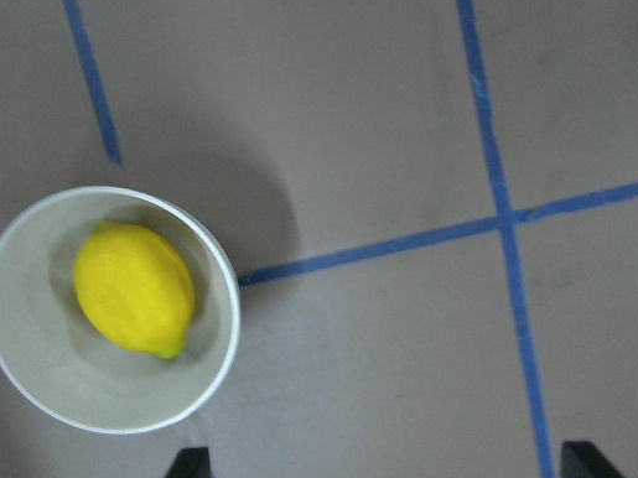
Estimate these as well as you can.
> Camera distance of the spot at column 432, row 125, in cm? Round it.
approx. 37 cm
> what is distance of the spot at column 337, row 99 to the camera
Report lengths in cm. Round it.
approx. 37 cm
> the depth at the spot at column 50, row 242, in cm? Round it.
approx. 36 cm
> I'd like the distance from the camera to the spot at column 602, row 15. Report lengths in cm. Round it.
approx. 35 cm
> Based on this photo, what's the distance between the spot at column 337, row 99 and the spot at column 602, row 15, in cm? Round it.
approx. 17 cm
